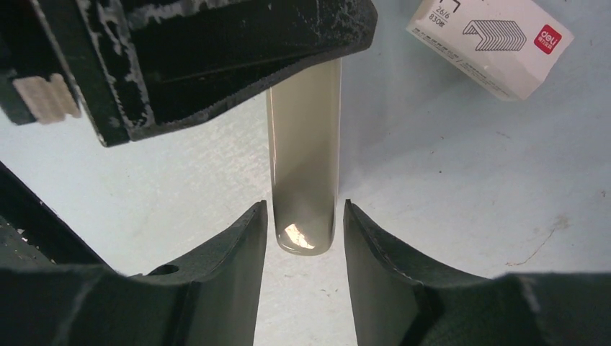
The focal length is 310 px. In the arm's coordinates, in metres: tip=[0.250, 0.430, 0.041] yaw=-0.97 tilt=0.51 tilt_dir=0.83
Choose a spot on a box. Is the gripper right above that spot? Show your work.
Box: at (499, 37)
Where the gripper would land: (304, 208)
Gap right in the picture: about 0.073 m
Gap up in the picture: about 0.075 m
Picture right, in the arm's axes = (cos(yaw), sin(yaw)) = (cos(-0.97), sin(-0.97)) = (0.565, -0.825)
Picture up, in the arm's axes = (-sin(yaw), cos(yaw)) = (0.825, 0.565)
Move = gap right * picture right + gap up * picture up = 0.073 * (0.565, -0.825) + 0.075 * (0.825, 0.565) = (0.103, -0.018) m
Target = tip + move = (0.250, 0.430) + (0.103, -0.018) = (0.353, 0.412) m
Distance to move = sqrt(0.103^2 + (-0.018)^2) = 0.105 m
Lined up (within 0.02 m)? 0.105 >= 0.02, so no
